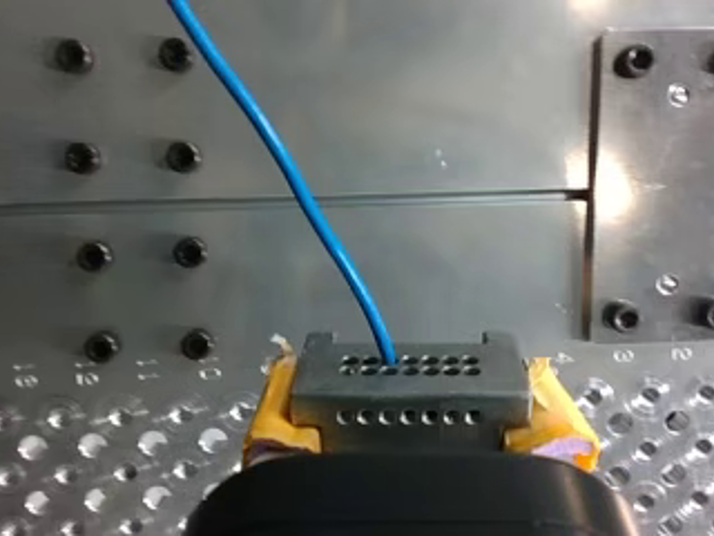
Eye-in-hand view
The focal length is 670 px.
How far is the point at 83,99 located from the point at 139,472 (m)? A rough figure will do. Just the number.
Answer: 0.12
The point at 12,380 — depth (m)? A rough figure will do. Just the number.
Answer: 0.23
Estimate, in the real 3D scene, the distance from the point at 666,371 to the point at 608,74. [m] A rough figure will do. Just the number.
Answer: 0.10
Depth estimate for the point at 139,472, please. [m] A rough figure will do. Just the number.
Answer: 0.23
